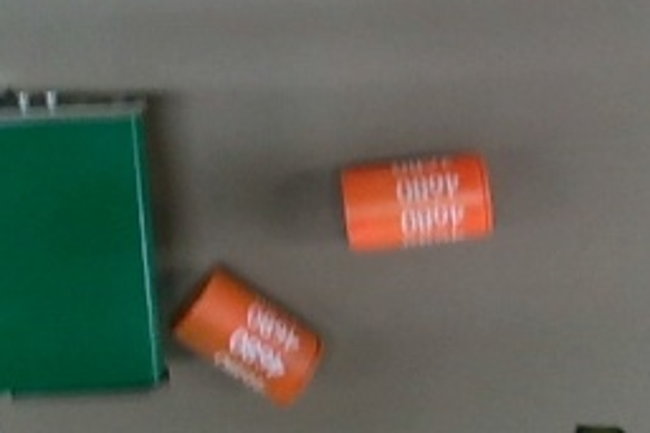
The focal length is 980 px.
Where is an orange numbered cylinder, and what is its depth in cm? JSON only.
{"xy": [431, 201], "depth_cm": 54.1}
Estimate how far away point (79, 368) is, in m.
0.522
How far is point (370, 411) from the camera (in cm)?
61.3
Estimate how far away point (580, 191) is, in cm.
58.4
